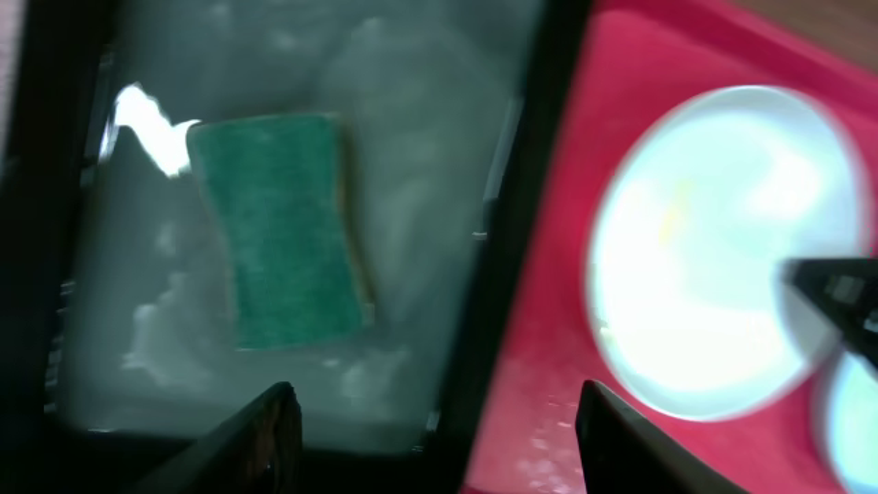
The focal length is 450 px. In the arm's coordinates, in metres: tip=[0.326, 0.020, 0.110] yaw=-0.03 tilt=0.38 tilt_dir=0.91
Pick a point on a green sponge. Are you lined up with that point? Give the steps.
Green sponge: pixel (266, 158)
Going straight down, the gripper lands at: (377, 280)
Offset right in the picture: about -0.044 m
Offset up in the picture: about 0.055 m
Picture right, in the arm's axes = (cos(yaw), sin(yaw)) = (cos(-0.03), sin(-0.03)) = (1.000, -0.030)
Picture up, in the arm's axes = (-sin(yaw), cos(yaw)) = (0.030, 1.000)
Move = offset right * picture right + offset up * picture up = -0.044 * (1.000, -0.030) + 0.055 * (0.030, 1.000) = (-0.042, 0.056) m
Target = tip + move = (0.326, 0.020) + (-0.042, 0.056) = (0.284, 0.076) m
Length of the move = sqrt((-0.042)^2 + 0.056^2) = 0.070 m
Lined up (within 0.02 m)? 0.070 >= 0.02, so no
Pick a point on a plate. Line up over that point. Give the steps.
Plate: pixel (736, 194)
Going straight down, the gripper lands at: (377, 280)
Offset right in the picture: about 0.208 m
Offset up in the picture: about 0.042 m
Picture right, in the arm's axes = (cos(yaw), sin(yaw)) = (cos(-0.03), sin(-0.03)) = (1.000, -0.030)
Picture up, in the arm's axes = (-sin(yaw), cos(yaw)) = (0.030, 1.000)
Move = offset right * picture right + offset up * picture up = 0.208 * (1.000, -0.030) + 0.042 * (0.030, 1.000) = (0.209, 0.036) m
Target = tip + move = (0.326, 0.020) + (0.209, 0.036) = (0.535, 0.056) m
Length of the move = sqrt(0.209^2 + 0.036^2) = 0.212 m
Already lined up (within 0.02 m)? 0.212 >= 0.02, so no
